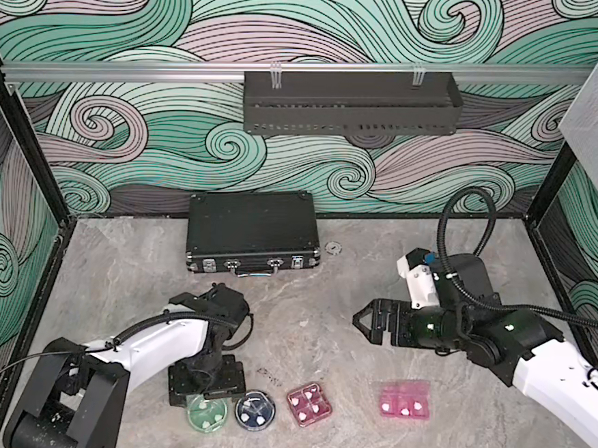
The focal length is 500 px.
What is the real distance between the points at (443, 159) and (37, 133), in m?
0.922
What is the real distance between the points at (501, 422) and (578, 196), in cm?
55.6
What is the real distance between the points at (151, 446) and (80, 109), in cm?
70.3
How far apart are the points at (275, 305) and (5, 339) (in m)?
0.566
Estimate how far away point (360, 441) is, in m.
0.879
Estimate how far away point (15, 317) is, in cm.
106.9
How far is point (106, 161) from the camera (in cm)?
116.3
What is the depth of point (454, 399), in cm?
92.8
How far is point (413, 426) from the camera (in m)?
0.897
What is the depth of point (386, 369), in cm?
97.1
